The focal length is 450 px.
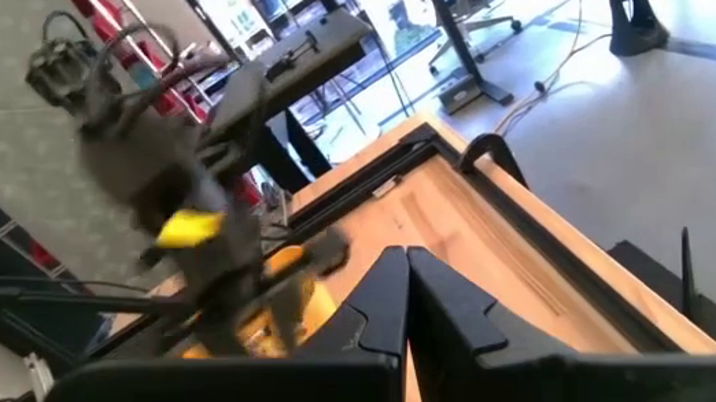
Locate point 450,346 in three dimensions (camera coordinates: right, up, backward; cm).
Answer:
(1.4, -2.2, -6.8)

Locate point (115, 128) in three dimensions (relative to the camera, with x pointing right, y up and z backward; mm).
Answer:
(-157, 47, -289)

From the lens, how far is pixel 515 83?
2.48 meters

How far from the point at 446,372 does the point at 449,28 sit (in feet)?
8.77

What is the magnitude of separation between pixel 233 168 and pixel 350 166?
387mm

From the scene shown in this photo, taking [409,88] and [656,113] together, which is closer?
[656,113]

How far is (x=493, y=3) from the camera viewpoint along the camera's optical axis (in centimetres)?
325.2

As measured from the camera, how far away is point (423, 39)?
3.37 m

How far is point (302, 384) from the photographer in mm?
35

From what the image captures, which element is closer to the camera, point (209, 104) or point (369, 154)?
point (369, 154)

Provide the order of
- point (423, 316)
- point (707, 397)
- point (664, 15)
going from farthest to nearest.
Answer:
point (664, 15) → point (423, 316) → point (707, 397)

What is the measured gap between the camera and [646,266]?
31.03 inches

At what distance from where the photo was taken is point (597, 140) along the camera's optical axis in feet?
5.94

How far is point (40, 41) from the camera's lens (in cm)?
190.2

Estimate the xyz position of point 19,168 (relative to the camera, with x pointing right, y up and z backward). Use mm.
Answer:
(-1592, 156, -2107)

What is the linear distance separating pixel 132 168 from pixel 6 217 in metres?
2.58

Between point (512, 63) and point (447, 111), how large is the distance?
1.687 feet

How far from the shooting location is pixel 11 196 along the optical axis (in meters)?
2.16

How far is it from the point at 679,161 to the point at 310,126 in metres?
2.38

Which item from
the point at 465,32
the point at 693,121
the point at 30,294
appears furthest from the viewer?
the point at 465,32

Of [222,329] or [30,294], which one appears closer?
[222,329]

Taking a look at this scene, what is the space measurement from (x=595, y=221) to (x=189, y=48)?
7.625 ft

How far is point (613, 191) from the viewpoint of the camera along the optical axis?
1.57 metres
